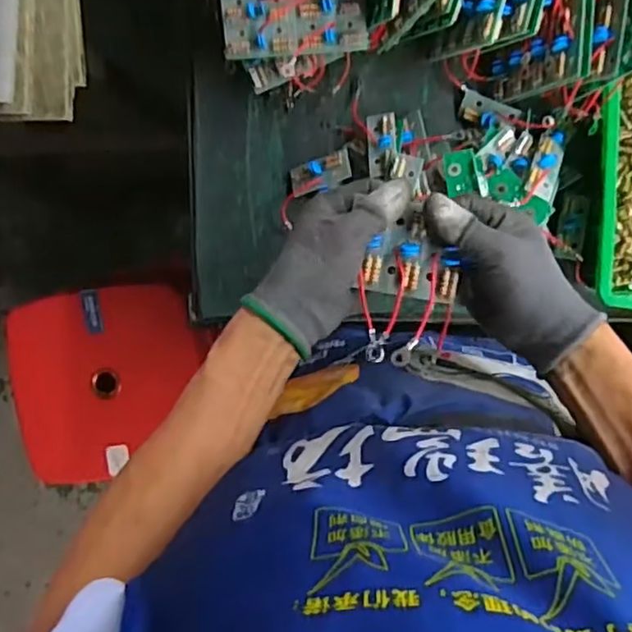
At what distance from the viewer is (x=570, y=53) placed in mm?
553

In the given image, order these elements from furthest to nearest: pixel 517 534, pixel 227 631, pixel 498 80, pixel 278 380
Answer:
pixel 498 80 → pixel 278 380 → pixel 517 534 → pixel 227 631

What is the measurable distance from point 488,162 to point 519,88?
0.077m

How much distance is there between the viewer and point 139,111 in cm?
160.9

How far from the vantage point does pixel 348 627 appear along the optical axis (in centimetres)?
22.0

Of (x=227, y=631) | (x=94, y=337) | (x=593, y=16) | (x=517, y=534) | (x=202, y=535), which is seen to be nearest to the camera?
(x=227, y=631)

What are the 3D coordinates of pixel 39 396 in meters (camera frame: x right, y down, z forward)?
(-0.413, 0.120, 1.005)

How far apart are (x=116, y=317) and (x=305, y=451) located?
70.0cm

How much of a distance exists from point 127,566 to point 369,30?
0.501m

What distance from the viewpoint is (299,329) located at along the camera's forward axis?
0.445 m

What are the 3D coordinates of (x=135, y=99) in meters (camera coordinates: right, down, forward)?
(-0.438, -0.529, 1.595)

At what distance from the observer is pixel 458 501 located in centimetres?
29.7

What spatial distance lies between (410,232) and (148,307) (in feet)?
2.061

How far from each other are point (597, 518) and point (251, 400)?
0.734ft

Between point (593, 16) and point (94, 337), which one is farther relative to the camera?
point (94, 337)

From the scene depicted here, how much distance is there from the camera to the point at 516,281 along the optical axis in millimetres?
428

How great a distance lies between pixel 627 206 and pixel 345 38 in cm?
31.4

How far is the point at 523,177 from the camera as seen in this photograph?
24.61 inches

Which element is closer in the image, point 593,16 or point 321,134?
point 593,16

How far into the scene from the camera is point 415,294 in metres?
0.455

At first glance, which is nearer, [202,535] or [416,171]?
[202,535]

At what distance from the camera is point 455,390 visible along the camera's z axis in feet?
1.454

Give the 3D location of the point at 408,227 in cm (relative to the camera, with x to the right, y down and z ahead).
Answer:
(6.5, -6.3, 45.9)
